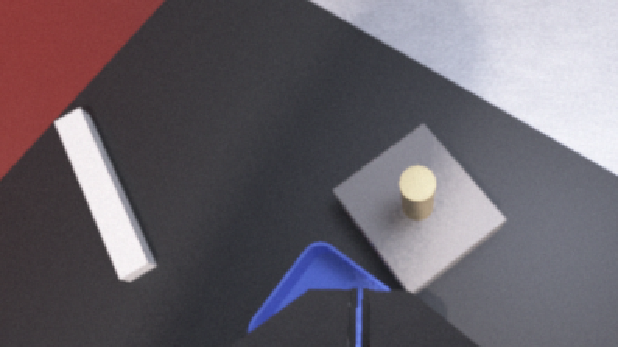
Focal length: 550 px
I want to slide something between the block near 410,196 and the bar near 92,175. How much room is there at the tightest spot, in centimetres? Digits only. 11.9
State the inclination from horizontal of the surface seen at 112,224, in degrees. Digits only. 0
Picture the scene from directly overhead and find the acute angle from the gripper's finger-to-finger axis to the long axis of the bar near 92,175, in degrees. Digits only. 58
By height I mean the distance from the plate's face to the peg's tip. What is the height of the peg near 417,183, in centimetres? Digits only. 4.5
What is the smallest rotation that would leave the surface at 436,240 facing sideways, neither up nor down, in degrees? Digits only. 90
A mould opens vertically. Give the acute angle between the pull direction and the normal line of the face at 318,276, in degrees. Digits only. 0
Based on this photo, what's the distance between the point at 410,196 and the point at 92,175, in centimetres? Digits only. 21.3
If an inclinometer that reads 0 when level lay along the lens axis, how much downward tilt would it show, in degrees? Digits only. 69
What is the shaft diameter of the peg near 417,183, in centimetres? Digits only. 1.8
